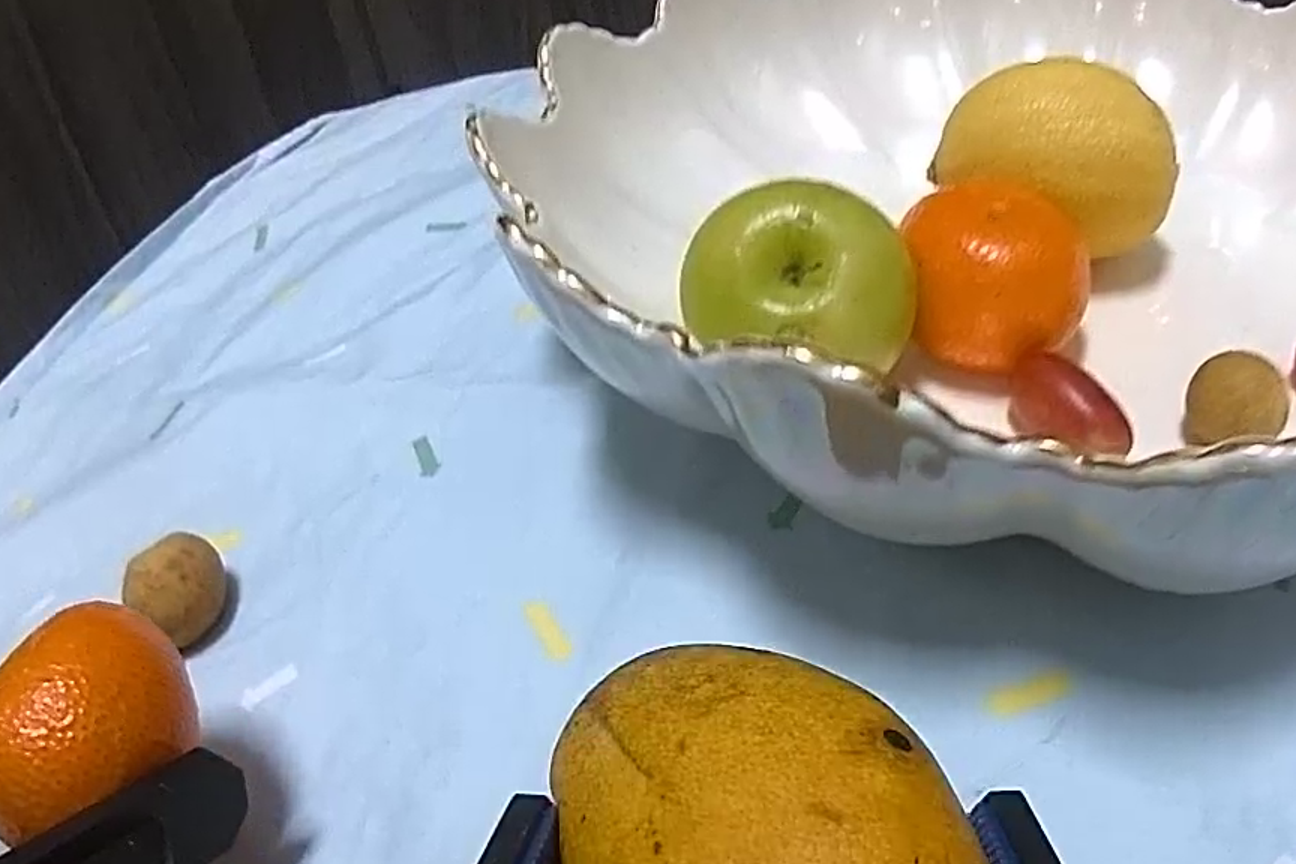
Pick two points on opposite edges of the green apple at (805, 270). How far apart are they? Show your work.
Actual size ≈ 4.6 cm
Edges: (687, 249), (916, 291)
Apparent size = sqrt((916 - 687)^2 + (291 - 249)^2) = 233 px
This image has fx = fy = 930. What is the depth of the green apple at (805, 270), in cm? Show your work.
Depth = focal length * actual size / apparent size = 930 * 4.6 / 233 = 18.4 cm
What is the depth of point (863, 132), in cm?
27.8
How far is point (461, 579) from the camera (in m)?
0.190
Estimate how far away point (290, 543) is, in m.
0.202
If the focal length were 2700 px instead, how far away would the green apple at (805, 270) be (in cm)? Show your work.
Depth = focal length * actual size / apparent size = 2700 * 4.6 / 233 = 53.3 cm
